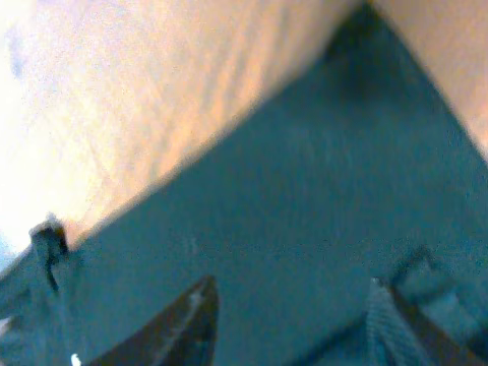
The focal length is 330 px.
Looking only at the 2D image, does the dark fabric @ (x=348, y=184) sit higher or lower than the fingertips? Higher.
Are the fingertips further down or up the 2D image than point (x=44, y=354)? Up.
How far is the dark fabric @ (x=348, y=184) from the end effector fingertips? 134 millimeters.
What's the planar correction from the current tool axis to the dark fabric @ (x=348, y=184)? Right: 35 millimeters, down: 22 millimeters.
